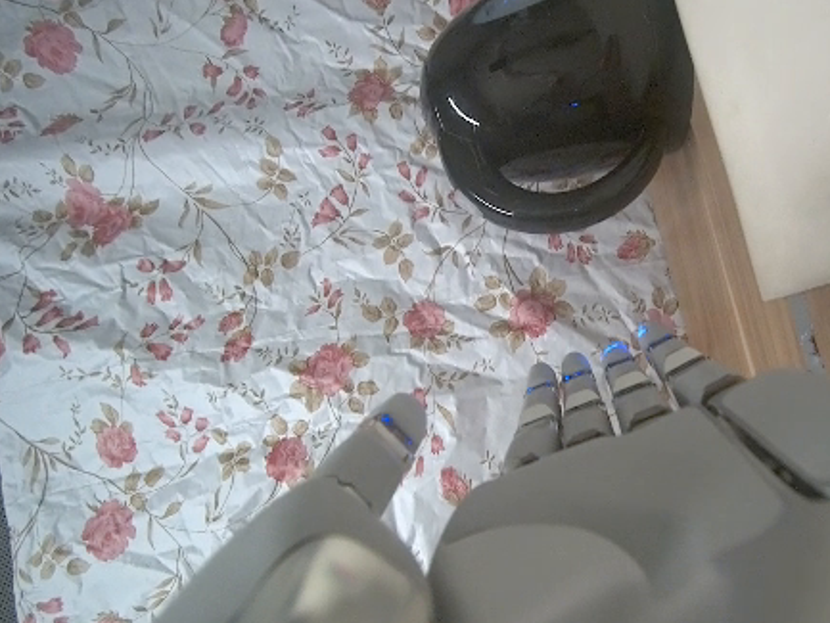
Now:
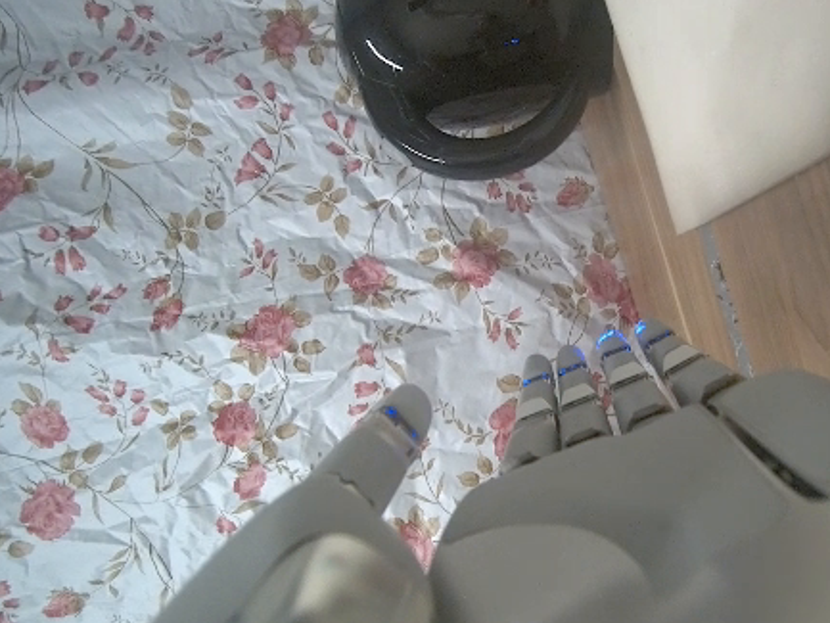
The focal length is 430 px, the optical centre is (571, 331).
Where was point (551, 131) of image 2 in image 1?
[623, 187]
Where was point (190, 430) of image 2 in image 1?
[244, 462]
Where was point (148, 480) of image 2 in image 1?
[200, 509]
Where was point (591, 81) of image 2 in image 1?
[666, 139]
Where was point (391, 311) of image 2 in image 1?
[446, 356]
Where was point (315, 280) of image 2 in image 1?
[376, 321]
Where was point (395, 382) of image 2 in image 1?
[445, 430]
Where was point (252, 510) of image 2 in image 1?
hidden
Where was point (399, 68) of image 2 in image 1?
[476, 123]
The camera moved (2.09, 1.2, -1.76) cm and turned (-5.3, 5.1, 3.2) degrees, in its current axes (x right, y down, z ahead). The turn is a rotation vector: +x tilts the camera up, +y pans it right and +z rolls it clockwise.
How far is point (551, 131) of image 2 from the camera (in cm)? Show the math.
Match in image 1: (623, 187)
Lens distortion: small, but non-square pixels can throw off triangulation
Estimated depth: about 33.9 cm
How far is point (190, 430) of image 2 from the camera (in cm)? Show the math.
Match in image 1: (244, 462)
Lens distortion: small, but non-square pixels can throw off triangulation
Estimated depth: about 47.6 cm
